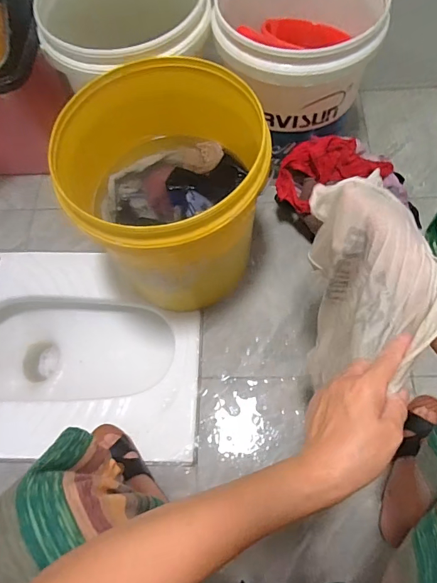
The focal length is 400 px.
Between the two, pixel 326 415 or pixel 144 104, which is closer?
pixel 326 415

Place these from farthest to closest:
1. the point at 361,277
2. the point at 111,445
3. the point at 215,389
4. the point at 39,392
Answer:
the point at 39,392
the point at 215,389
the point at 111,445
the point at 361,277

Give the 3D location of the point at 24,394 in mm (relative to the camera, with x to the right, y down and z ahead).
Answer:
(-450, 239, 922)

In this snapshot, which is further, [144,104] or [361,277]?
[144,104]

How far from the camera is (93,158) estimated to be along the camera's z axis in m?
0.716

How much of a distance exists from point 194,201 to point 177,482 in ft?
1.601

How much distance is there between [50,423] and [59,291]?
28.2 cm

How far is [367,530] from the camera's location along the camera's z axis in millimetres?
644

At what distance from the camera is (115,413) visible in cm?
75.2

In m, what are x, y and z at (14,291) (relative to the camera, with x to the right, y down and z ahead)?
(-0.447, -0.001, 0.872)

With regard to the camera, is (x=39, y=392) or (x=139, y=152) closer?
(x=139, y=152)

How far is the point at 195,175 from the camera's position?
72.0 centimetres

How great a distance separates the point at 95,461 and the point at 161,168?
0.513 metres

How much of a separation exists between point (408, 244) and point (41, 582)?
15.11 inches

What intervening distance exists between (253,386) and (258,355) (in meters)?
0.061

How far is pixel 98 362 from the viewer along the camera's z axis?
90.8cm

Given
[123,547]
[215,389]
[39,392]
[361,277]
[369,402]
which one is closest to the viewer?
[123,547]

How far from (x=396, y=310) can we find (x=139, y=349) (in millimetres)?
635

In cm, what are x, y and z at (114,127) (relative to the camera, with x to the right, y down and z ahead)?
(-18.4, -29.0, 70.7)

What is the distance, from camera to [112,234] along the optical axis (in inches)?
19.95

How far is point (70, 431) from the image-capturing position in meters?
0.440

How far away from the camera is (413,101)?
969 millimetres

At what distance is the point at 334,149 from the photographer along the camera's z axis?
0.735m
